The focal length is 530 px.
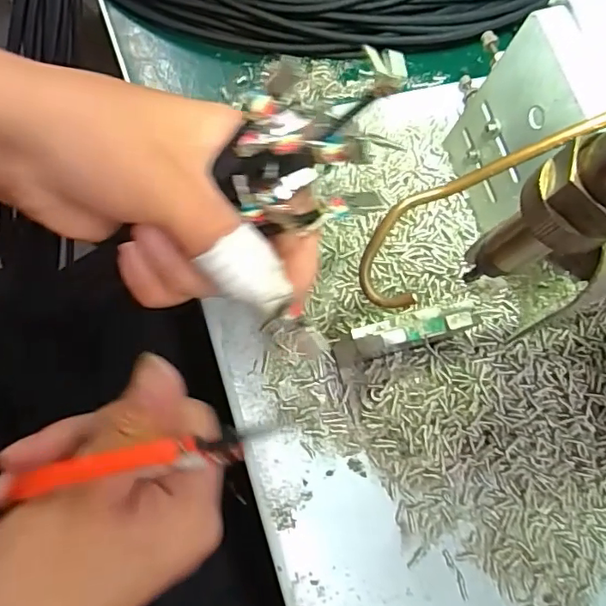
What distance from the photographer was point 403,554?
0.212 meters

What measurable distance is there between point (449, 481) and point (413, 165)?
0.145 m

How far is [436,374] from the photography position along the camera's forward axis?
0.723 ft

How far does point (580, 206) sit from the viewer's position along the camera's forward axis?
96 mm

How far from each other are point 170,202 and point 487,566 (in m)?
0.187

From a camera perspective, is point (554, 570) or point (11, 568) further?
point (554, 570)

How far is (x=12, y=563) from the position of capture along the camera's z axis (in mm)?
159

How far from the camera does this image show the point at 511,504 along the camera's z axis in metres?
0.221

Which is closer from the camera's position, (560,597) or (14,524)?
(14,524)

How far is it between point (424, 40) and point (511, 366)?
6.85 inches

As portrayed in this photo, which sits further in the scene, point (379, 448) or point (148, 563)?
point (379, 448)

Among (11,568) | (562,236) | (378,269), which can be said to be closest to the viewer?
(562,236)

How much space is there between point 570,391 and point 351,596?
12.7 cm

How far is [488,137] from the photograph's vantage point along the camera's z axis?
0.223m

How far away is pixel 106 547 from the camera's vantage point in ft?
0.528

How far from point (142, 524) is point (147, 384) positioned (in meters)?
0.045

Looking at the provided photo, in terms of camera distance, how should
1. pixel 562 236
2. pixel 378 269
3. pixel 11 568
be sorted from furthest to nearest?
pixel 378 269
pixel 11 568
pixel 562 236

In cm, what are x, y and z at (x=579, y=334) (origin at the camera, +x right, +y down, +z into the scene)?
(12.6, 1.4, 24.1)

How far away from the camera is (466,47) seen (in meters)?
0.298

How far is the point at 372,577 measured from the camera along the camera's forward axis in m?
0.207

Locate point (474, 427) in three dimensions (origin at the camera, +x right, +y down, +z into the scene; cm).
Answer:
(7.2, 5.2, 22.2)

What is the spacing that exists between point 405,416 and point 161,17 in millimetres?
235

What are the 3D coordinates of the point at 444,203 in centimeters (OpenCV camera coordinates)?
(6.7, -4.8, 25.3)
